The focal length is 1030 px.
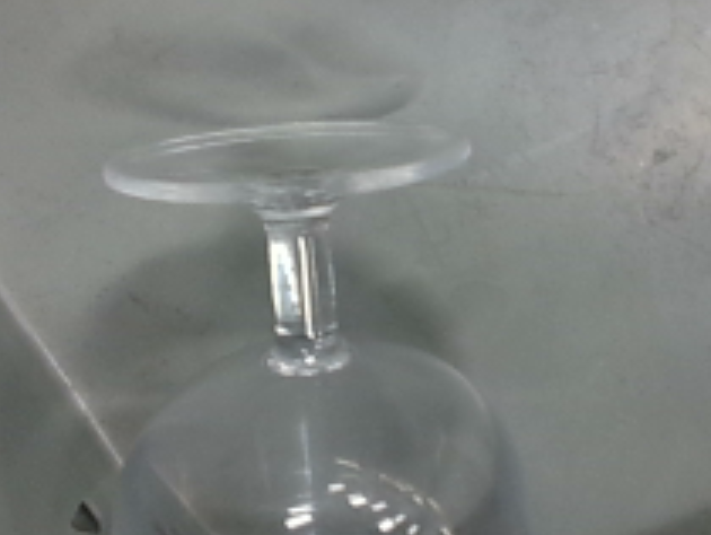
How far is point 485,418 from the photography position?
23.8cm

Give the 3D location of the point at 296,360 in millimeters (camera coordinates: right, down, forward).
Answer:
(-12, 18, 204)

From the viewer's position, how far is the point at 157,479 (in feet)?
0.655

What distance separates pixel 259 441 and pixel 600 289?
0.089m

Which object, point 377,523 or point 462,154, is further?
point 462,154

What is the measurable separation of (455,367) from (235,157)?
0.071 metres

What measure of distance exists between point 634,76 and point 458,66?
0.123 ft

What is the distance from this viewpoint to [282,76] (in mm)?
222

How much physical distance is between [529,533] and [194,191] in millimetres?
119

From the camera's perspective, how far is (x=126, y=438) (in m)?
0.256

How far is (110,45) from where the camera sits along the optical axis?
8.74 inches

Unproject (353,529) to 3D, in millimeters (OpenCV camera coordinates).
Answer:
(0, 49, 193)

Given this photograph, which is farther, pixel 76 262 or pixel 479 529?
pixel 76 262

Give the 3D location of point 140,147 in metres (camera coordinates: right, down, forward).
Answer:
(-0.047, -0.026, 0.229)

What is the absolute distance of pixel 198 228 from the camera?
0.773 feet

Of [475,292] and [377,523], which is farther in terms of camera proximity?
[475,292]

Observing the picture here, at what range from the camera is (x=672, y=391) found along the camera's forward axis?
0.799 ft

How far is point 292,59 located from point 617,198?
0.254ft

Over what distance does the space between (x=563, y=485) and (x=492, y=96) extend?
0.099 m

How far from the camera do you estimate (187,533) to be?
0.195 meters

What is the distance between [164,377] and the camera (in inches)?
9.82
